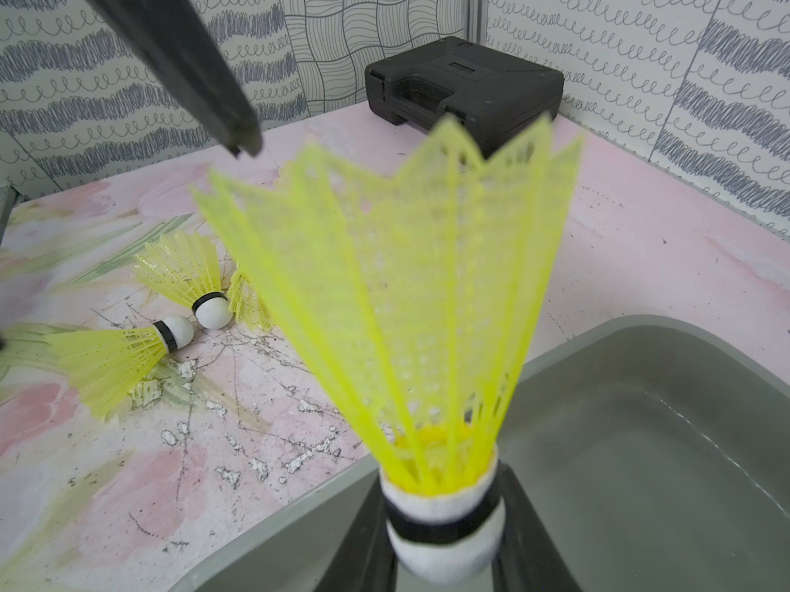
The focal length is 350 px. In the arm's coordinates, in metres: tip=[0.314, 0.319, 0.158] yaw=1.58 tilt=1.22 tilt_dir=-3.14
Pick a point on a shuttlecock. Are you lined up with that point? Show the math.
Shuttlecock: at (177, 268)
Going straight down, the gripper lands at: (437, 565)
Error right in the picture ~ -0.221 m
Error up in the picture ~ 0.182 m
Picture right, in the arm's axes = (cos(yaw), sin(yaw)) = (cos(1.58), sin(1.58)) = (-0.009, 1.000)
Picture up, in the arm's axes = (-sin(yaw), cos(yaw)) = (-1.000, -0.009)
Move = error right * picture right + error up * picture up = -0.221 * (-0.009, 1.000) + 0.182 * (-1.000, -0.009) = (-0.180, -0.223) m
Goal = tip + move = (0.314, 0.319) + (-0.180, -0.223) = (0.134, 0.096) m
Length of the move = sqrt((-0.180)**2 + (-0.223)**2) = 0.287 m
Lined up (within 0.02 m)? 0.287 >= 0.02, so no
